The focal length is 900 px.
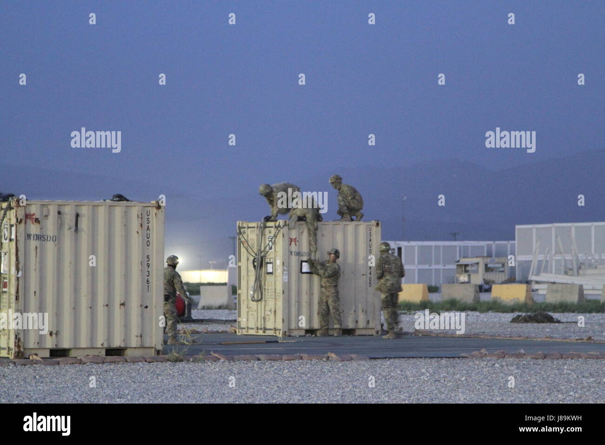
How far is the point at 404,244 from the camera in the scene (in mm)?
67000

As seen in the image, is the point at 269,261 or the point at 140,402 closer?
the point at 140,402

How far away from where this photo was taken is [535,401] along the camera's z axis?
33.6 ft

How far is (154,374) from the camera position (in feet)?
41.6

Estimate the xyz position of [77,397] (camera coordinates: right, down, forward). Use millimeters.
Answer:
(-2565, 1993, 10289)

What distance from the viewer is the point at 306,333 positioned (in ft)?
67.3

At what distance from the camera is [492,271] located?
66.9m

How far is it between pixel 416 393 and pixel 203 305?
30.2m

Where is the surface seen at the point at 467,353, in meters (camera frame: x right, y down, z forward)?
(2.82, 2.25, 15.52)

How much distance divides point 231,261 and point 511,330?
10377 mm

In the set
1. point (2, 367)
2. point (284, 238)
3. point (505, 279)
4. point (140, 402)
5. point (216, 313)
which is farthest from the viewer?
point (505, 279)

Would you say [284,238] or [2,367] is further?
[284,238]

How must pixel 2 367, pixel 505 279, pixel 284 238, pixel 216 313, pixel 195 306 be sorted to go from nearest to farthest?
1. pixel 2 367
2. pixel 284 238
3. pixel 216 313
4. pixel 195 306
5. pixel 505 279

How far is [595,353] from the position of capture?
50.4ft

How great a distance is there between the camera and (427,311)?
33.1 meters

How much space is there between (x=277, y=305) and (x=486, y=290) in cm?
4137

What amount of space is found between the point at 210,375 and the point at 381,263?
7.62 m

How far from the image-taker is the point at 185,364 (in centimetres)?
1384

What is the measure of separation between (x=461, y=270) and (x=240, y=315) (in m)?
47.1

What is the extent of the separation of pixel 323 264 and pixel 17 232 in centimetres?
778

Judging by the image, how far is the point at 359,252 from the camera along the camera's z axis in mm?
20859

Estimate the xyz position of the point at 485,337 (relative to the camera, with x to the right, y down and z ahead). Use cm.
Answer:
(405, 253, 1998)

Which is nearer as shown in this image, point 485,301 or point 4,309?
point 4,309
